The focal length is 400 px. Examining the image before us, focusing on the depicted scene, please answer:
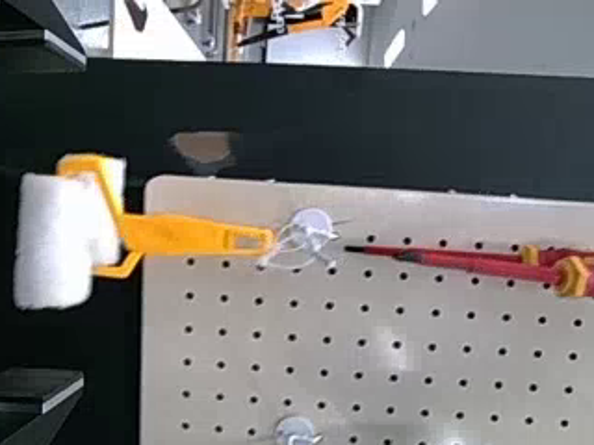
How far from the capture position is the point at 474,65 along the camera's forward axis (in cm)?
369.8

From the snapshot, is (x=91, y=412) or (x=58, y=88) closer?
(x=58, y=88)

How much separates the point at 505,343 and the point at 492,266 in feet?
0.403

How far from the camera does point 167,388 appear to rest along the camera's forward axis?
0.336 meters

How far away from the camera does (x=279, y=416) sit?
0.339m

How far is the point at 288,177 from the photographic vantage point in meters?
0.355

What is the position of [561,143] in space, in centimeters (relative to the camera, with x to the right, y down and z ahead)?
(22.7, -6.8, 35.2)

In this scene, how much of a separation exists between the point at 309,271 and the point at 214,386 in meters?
0.127

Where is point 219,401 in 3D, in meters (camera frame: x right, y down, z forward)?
(-0.065, 0.152, 0.338)

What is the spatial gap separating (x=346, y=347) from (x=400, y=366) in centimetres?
4.7

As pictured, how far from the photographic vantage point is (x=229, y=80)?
0.349 m

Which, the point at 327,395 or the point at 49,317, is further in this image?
the point at 49,317

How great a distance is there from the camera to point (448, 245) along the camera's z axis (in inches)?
12.85

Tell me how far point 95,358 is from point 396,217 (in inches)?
12.04

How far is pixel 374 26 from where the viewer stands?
4.423 m

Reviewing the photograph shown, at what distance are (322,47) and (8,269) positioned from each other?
440.7cm

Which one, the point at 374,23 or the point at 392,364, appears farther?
the point at 374,23

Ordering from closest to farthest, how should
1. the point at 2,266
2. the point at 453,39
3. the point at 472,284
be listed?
the point at 472,284, the point at 2,266, the point at 453,39

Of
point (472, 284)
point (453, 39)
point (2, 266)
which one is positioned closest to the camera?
point (472, 284)

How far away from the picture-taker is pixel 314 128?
0.353 metres

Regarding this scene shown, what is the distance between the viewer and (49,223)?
0.231m

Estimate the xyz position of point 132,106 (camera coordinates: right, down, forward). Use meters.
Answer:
(-0.146, -0.104, 0.351)

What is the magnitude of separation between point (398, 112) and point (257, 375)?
256 millimetres
